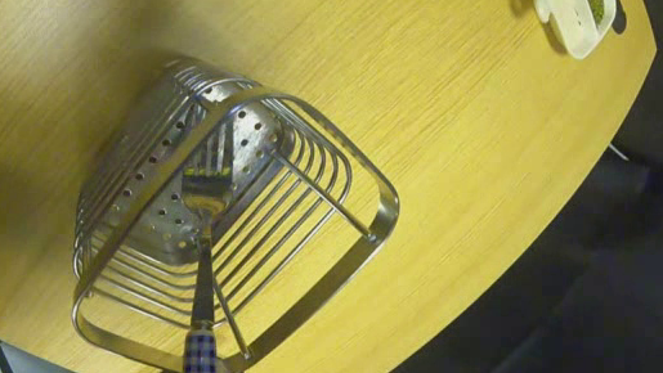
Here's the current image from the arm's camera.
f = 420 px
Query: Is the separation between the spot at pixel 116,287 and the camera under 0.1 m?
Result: No
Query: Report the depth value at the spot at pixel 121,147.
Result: 0.176 m
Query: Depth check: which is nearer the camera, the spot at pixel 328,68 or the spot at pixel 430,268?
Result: The spot at pixel 328,68
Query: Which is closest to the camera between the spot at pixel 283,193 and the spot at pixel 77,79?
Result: The spot at pixel 77,79
